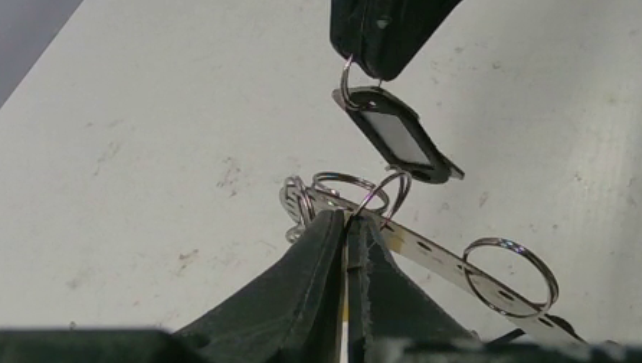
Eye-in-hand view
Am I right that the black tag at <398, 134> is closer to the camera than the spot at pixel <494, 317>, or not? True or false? true
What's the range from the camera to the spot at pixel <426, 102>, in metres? 0.420
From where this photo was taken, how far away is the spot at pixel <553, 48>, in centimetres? 39.7
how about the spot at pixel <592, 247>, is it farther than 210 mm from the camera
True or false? true
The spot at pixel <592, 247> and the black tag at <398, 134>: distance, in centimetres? 19.7
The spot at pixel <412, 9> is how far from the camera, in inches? 5.7
